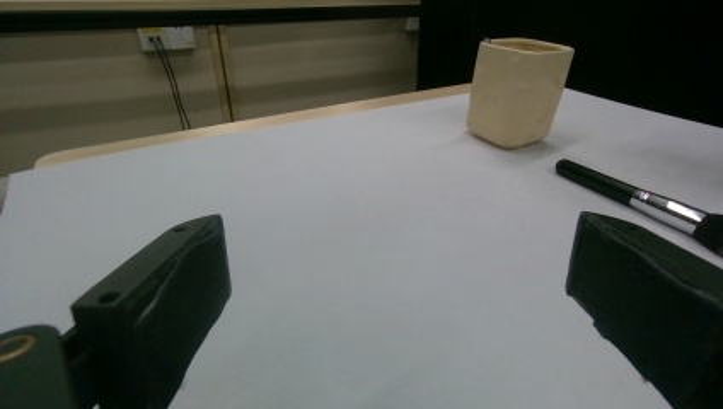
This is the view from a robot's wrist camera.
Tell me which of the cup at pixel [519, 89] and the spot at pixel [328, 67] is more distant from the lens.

It would be the spot at pixel [328, 67].

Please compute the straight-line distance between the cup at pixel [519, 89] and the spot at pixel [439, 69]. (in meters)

approx 1.06 meters

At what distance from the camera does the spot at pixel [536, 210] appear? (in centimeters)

Approximately 32 centimeters.

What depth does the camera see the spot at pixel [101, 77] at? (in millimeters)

Depth: 1183 millimeters.

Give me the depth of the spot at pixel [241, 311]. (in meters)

Looks like 0.22 meters.

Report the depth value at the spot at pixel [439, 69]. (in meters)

Depth: 1.37 meters.

